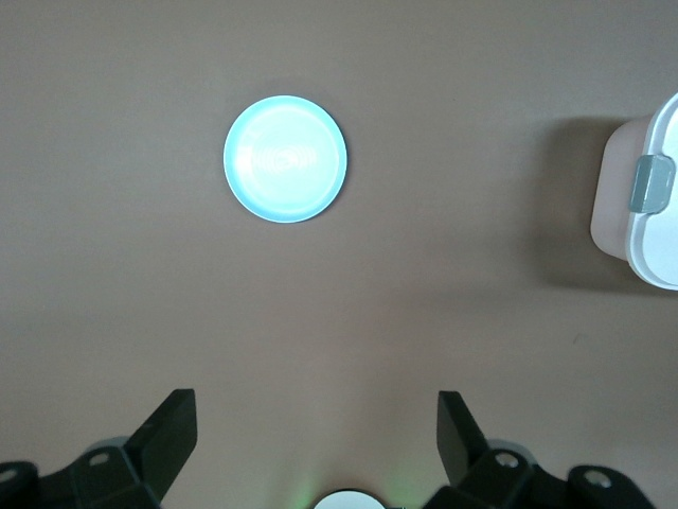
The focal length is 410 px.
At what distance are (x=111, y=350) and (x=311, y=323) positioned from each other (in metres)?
0.35

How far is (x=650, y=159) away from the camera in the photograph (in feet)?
1.51

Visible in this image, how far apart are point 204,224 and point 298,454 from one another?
1.404ft

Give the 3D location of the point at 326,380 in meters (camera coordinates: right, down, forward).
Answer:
(-0.026, 0.204, 0.691)

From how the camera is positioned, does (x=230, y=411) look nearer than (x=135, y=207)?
No

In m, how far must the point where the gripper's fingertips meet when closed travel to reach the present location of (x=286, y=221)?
0.49

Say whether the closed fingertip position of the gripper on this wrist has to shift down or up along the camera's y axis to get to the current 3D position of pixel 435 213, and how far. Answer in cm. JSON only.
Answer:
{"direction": "up", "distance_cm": 13.2}

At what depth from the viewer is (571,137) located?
0.60 meters

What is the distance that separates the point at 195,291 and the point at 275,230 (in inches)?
6.68

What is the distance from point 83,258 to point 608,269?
2.774 ft

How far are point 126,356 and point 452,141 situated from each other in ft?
2.11

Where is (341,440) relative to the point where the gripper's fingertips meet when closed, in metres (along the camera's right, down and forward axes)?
(0.009, 0.253, 0.546)

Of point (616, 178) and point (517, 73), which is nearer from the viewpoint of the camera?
point (616, 178)

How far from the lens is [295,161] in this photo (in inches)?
24.47

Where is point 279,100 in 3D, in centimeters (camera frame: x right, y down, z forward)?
(-9.3, -23.2, 60.0)

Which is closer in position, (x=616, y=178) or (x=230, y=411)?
(x=616, y=178)

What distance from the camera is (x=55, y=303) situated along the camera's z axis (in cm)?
68.9

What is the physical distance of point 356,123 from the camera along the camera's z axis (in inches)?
24.21

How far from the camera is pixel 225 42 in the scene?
60.2 cm

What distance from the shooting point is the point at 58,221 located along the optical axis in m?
0.66

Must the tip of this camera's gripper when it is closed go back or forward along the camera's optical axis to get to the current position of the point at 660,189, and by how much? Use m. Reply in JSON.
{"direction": "forward", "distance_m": 0.297}

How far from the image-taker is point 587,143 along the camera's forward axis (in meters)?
0.61

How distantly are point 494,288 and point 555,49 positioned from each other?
0.36 meters

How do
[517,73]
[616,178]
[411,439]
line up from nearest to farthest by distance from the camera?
1. [616,178]
2. [517,73]
3. [411,439]

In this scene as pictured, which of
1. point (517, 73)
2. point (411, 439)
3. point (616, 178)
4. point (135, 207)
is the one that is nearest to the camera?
point (616, 178)

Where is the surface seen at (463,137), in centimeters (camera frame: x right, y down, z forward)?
(18.1, -18.2, 61.2)

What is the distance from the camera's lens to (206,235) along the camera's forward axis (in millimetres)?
656
